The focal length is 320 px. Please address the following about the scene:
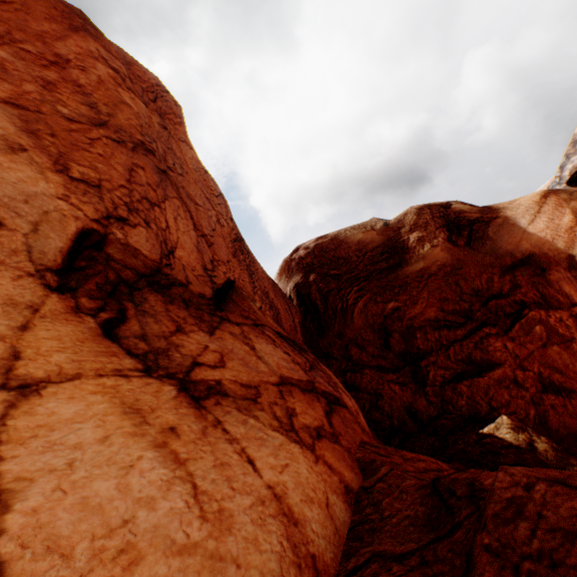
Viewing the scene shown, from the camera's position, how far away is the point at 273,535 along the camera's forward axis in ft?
9.65

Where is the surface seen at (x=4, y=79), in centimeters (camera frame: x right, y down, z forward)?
(-517, -381, 565)

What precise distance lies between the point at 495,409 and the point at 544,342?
288 cm

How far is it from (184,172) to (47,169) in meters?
5.08

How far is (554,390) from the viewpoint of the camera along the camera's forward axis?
11.0 m

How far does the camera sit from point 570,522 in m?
1.88

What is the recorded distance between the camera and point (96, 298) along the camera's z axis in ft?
15.0

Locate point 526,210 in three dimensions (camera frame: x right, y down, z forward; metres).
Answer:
(10.07, -3.34, 13.49)

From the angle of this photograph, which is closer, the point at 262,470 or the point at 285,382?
the point at 262,470

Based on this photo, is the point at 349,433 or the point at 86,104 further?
the point at 86,104

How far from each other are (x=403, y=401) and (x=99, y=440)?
12516 millimetres

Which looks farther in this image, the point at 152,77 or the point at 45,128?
the point at 152,77

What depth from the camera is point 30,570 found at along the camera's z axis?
2.09 metres

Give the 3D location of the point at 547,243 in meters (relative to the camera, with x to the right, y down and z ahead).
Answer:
(9.99, -1.77, 12.35)

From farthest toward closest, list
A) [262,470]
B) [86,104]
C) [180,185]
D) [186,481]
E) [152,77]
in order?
[152,77] > [180,185] > [86,104] > [262,470] > [186,481]

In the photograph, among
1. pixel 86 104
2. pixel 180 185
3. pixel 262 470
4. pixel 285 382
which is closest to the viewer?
pixel 262 470

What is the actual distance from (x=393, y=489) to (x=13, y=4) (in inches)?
456

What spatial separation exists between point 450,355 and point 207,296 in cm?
991

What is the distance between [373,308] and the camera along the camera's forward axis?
46.7 feet

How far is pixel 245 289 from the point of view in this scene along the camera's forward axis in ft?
29.2

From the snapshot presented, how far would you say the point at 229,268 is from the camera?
29.6 feet

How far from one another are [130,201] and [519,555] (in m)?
6.93

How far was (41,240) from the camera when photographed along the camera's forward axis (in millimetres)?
4258
